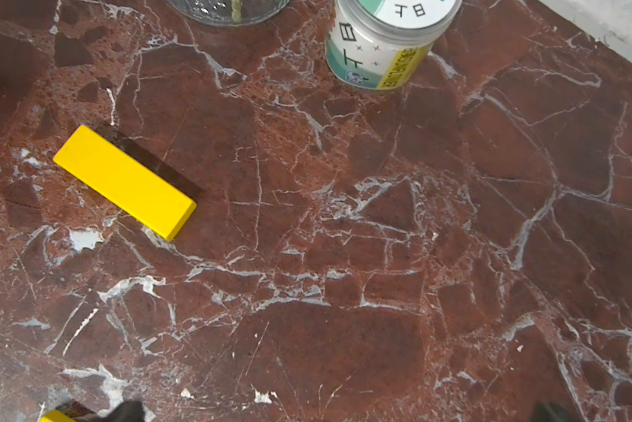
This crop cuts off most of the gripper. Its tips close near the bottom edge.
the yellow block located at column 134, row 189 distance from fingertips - 23.0 cm
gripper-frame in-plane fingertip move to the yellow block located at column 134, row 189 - left by 13.9 cm and down by 3.6 cm
